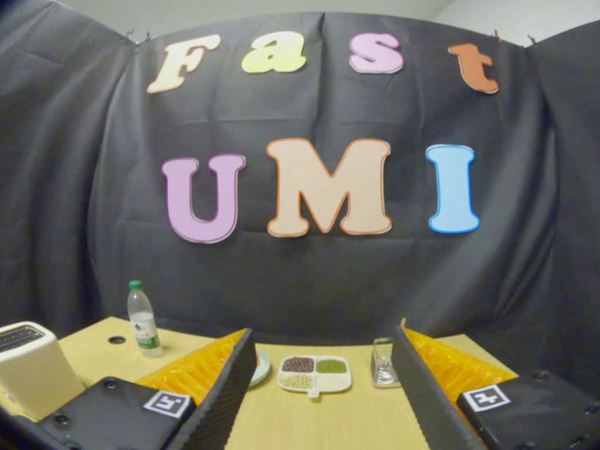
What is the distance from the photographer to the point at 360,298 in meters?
0.736

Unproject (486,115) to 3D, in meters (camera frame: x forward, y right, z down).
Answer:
(0.630, 0.552, -0.385)

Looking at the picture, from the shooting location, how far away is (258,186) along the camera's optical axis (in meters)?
0.753

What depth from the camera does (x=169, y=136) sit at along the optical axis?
78.4cm

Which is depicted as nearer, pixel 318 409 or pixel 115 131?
pixel 318 409

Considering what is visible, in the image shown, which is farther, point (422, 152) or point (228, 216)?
point (228, 216)

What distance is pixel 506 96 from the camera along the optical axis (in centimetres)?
60.3

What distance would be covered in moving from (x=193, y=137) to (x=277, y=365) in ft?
2.513

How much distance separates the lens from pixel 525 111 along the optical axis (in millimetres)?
582

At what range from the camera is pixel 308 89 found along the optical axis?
2.328 feet

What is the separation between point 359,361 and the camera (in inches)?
23.05

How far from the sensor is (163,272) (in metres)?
0.810

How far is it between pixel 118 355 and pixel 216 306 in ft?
1.203

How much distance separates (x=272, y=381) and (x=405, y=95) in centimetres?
90.5

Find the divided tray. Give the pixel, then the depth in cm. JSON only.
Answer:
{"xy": [314, 376], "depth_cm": 50.6}

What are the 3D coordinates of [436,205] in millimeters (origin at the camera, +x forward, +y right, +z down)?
(679, 368, -62)

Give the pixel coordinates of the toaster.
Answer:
(25,363)

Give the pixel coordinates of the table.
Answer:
(362, 435)

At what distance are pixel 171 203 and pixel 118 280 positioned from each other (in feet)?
1.279

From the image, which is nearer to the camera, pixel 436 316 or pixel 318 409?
pixel 318 409
